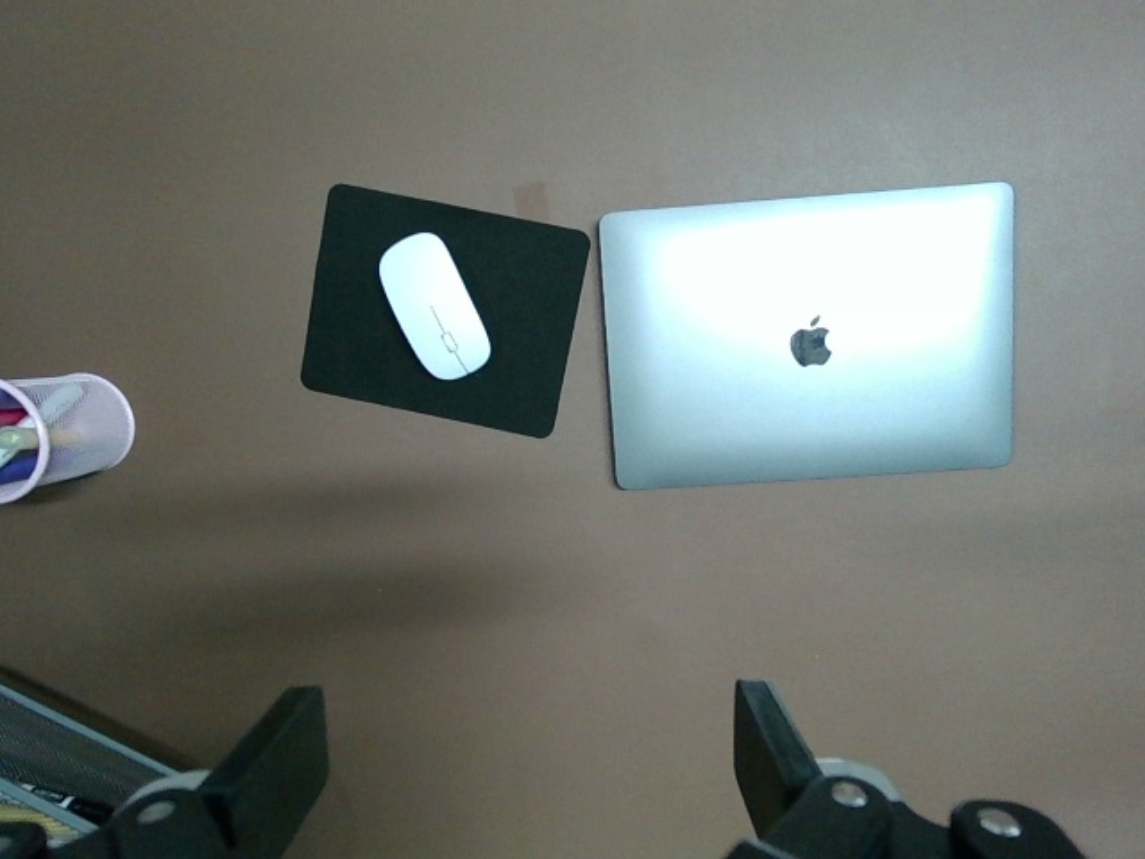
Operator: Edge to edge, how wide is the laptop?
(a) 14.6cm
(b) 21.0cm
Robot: b
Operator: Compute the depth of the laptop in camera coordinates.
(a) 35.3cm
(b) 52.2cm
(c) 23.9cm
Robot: b
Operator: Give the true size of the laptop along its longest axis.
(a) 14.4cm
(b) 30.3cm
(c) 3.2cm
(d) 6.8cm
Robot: b
